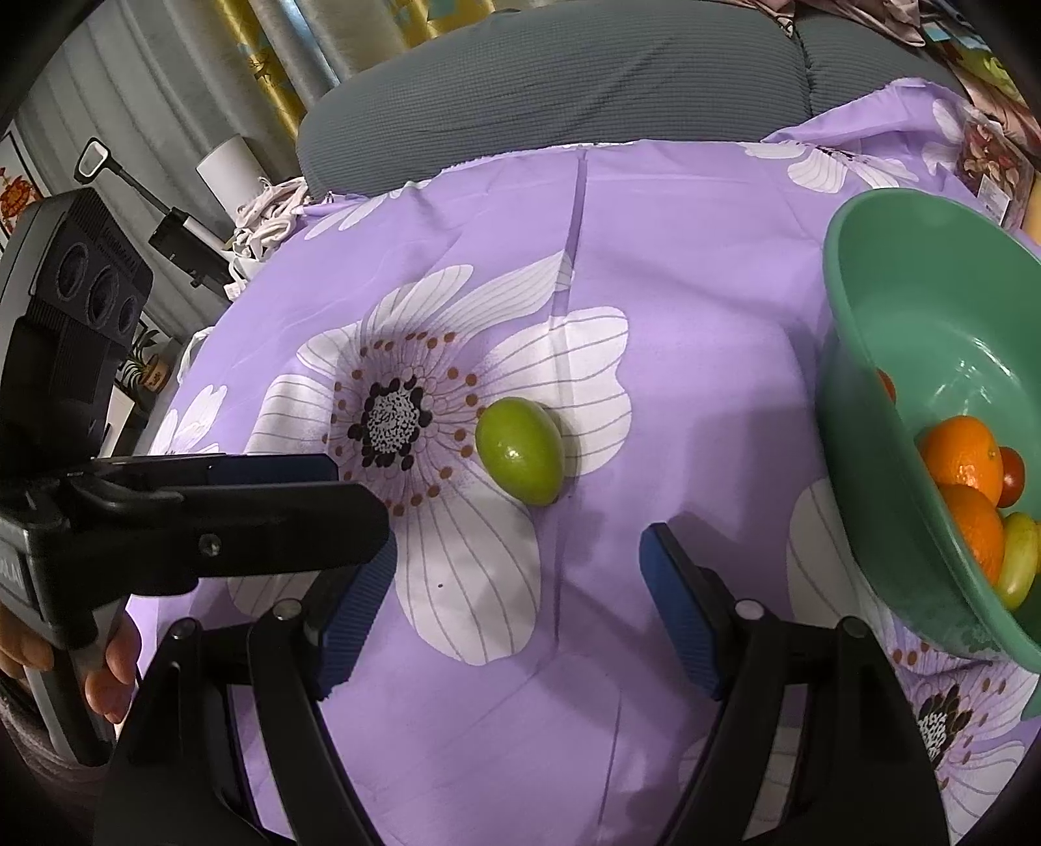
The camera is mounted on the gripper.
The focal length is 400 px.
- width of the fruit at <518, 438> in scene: 1.3 in
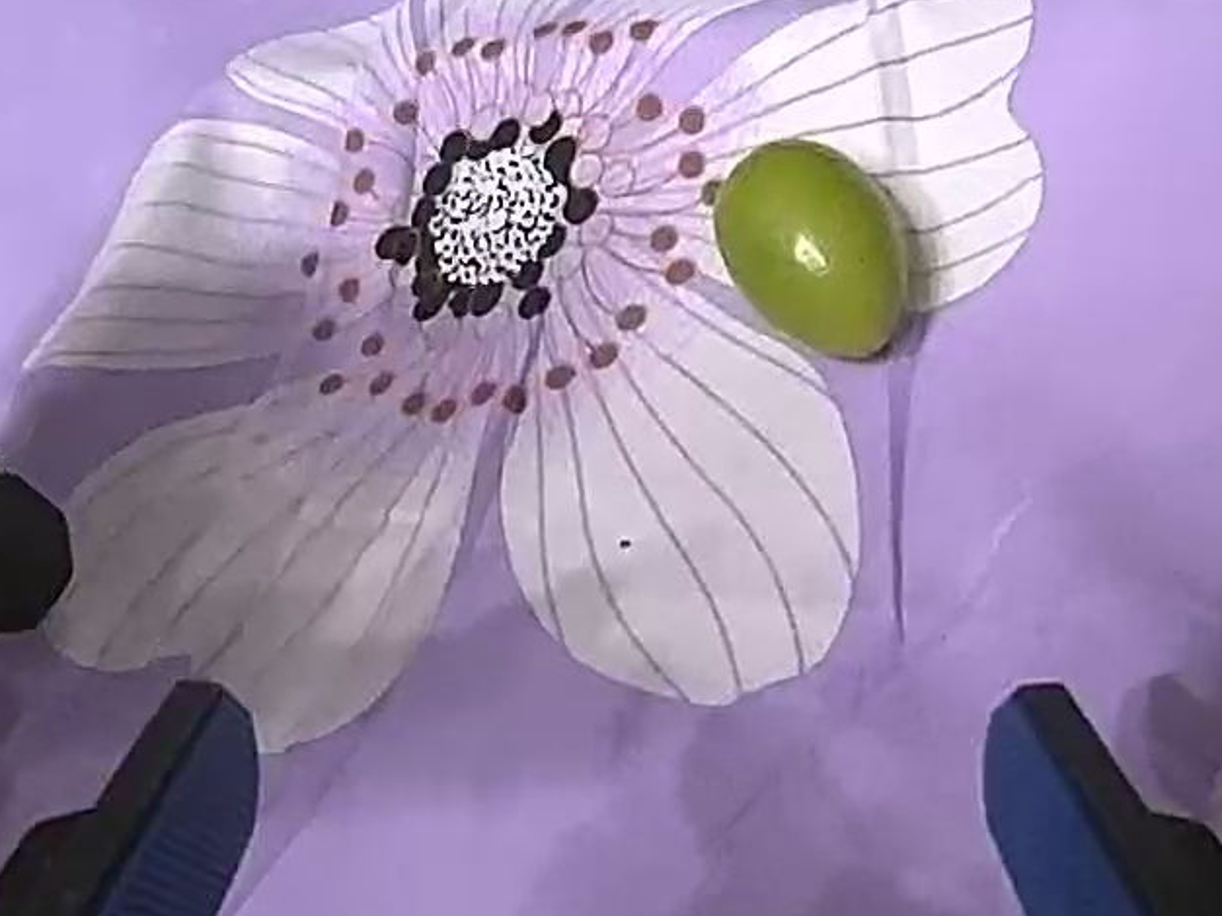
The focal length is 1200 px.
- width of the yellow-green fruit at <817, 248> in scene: 1.7 in
